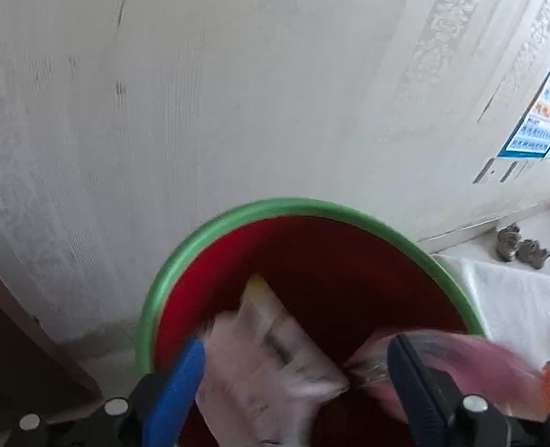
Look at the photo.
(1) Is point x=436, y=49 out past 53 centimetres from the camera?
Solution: no
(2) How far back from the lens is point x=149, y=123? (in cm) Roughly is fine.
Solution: about 31 centimetres
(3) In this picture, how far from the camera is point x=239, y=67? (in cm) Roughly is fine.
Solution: about 30 centimetres
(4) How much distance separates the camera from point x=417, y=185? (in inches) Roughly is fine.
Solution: about 24 inches
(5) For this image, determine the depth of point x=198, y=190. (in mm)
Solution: about 404 millimetres
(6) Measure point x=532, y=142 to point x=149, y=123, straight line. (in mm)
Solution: about 950 millimetres
